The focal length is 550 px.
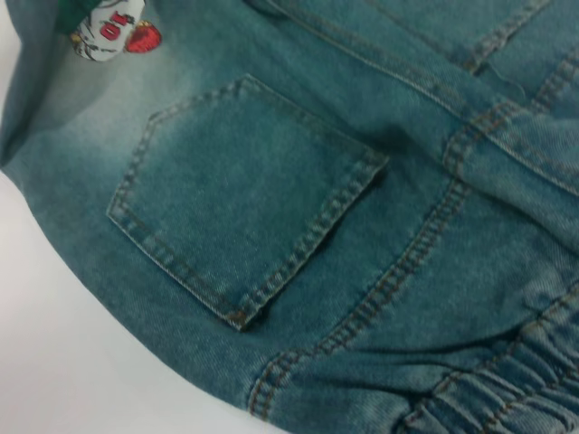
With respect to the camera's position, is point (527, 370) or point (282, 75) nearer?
point (527, 370)

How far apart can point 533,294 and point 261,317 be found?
122mm

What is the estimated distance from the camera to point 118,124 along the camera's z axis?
34.8cm

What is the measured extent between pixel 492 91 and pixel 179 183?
0.17 m

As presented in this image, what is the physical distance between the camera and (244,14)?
1.151 ft

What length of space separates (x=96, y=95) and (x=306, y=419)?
0.25 meters

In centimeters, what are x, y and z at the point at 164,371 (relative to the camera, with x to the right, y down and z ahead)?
(-6.3, 7.4, 26.6)

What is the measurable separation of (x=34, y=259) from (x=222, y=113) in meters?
0.14

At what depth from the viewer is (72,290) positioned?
30.0 cm

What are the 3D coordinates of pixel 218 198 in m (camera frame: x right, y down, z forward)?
(-0.042, -0.011, 0.300)

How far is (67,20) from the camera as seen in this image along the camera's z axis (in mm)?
409

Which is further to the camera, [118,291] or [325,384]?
[118,291]

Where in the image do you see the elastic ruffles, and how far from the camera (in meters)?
[507, 390], 0.220 meters

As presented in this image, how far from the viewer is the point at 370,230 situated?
0.27 m

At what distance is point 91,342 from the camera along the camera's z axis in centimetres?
28.3

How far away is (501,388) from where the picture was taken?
22.1cm

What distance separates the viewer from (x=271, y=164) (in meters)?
0.30
